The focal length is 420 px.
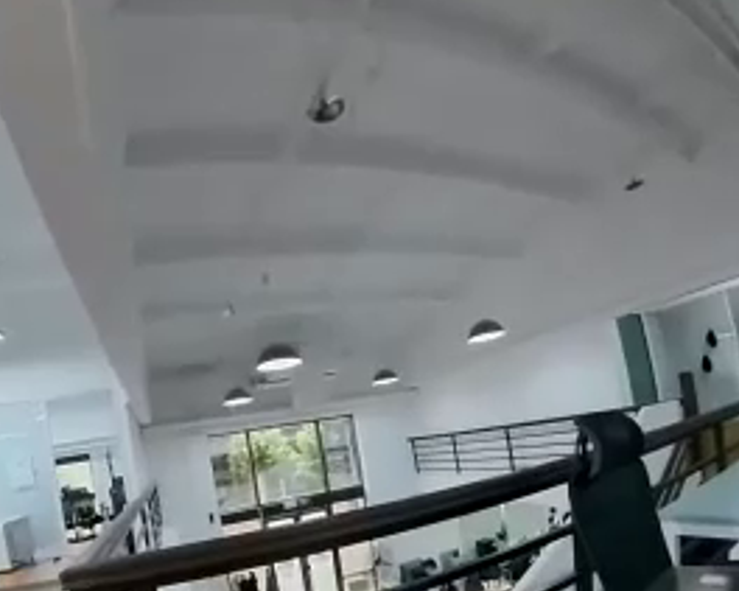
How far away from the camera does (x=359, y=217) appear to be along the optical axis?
5291mm

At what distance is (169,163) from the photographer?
11.657ft

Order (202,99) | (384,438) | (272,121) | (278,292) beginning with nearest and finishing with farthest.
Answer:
(202,99)
(272,121)
(278,292)
(384,438)

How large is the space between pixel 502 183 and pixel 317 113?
3.40 metres

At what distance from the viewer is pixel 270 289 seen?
20.479ft

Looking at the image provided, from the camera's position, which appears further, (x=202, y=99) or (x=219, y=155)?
(x=219, y=155)

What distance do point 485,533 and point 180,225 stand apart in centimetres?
950.2

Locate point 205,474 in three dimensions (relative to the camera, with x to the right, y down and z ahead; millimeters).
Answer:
(-2907, 3145, 6777)

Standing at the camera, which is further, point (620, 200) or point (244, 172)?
point (620, 200)

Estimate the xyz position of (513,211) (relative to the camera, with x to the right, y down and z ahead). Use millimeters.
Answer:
(1900, -1145, 5989)

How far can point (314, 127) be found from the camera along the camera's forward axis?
3761mm

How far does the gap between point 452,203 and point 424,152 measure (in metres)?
1.13

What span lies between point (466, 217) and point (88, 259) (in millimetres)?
4925

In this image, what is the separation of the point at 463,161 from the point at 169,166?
9.532 feet

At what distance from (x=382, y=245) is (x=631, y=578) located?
5237 mm

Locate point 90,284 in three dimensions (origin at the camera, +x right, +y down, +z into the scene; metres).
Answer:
(-1.332, -0.132, 1.848)

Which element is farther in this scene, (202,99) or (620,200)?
(620,200)

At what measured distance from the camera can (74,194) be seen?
129.5 centimetres

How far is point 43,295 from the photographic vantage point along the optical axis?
4660mm

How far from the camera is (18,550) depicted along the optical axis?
1.52 metres

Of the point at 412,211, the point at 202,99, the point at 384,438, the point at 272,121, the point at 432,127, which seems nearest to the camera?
the point at 202,99

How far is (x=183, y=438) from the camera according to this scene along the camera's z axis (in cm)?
681.7

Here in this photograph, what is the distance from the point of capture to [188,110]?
3.12 meters
